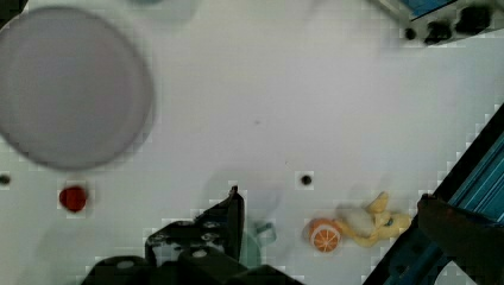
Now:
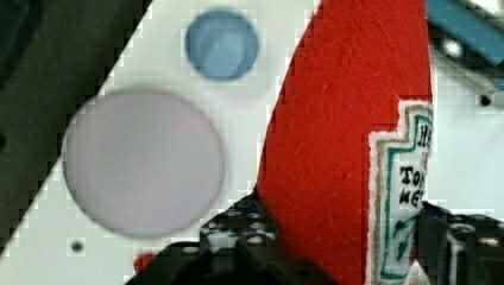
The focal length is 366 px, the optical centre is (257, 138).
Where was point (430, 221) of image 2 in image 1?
on the gripper
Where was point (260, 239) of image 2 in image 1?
on the gripper
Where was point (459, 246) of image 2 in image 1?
on the gripper
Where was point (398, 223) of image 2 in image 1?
moved
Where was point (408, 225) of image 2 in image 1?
moved
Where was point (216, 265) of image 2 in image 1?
on the gripper
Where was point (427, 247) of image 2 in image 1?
on the gripper
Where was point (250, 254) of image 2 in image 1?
on the gripper
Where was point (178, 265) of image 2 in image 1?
on the gripper
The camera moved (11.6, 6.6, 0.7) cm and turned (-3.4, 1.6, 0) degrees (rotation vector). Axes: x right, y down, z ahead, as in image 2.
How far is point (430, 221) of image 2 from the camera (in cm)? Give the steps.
In image 1: it moves with the camera, so can't triangulate
Depth by eye: about 13.0 cm
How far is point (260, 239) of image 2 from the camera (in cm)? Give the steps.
In image 1: it moves with the camera, so can't triangulate
Depth by eye: about 11.0 cm
